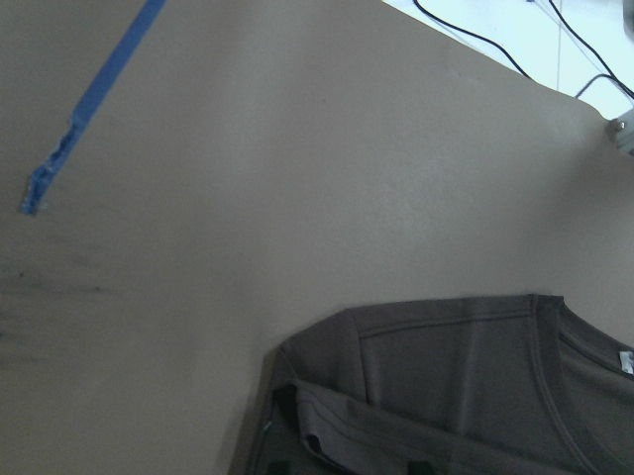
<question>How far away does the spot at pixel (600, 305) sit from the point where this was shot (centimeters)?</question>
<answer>The camera is 33.7 cm from the spot at pixel (600, 305).</answer>
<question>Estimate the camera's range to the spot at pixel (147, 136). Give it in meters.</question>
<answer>Maybe 0.243 m.</answer>
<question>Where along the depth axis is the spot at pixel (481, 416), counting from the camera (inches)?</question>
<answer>Looks like 10.7 in.</answer>
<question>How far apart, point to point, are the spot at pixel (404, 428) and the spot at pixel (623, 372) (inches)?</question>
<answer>The distance is about 7.3 in.</answer>
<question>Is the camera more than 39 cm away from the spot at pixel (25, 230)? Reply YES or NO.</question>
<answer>NO</answer>
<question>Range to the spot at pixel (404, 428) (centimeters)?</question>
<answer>Around 25.0 cm.</answer>
